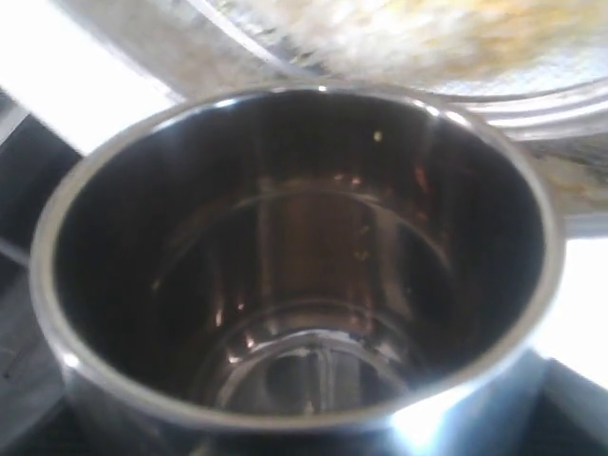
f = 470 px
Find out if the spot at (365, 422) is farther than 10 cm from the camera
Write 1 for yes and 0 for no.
0
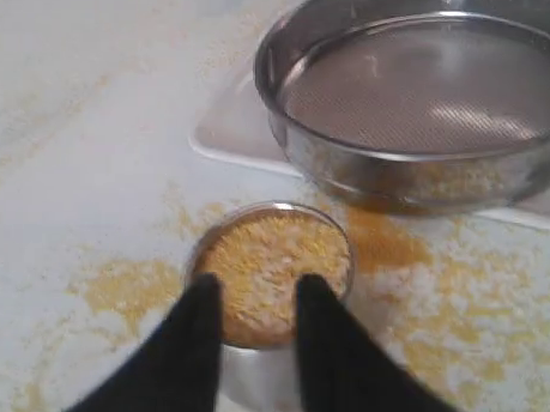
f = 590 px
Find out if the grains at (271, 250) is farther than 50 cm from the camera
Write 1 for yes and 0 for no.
0
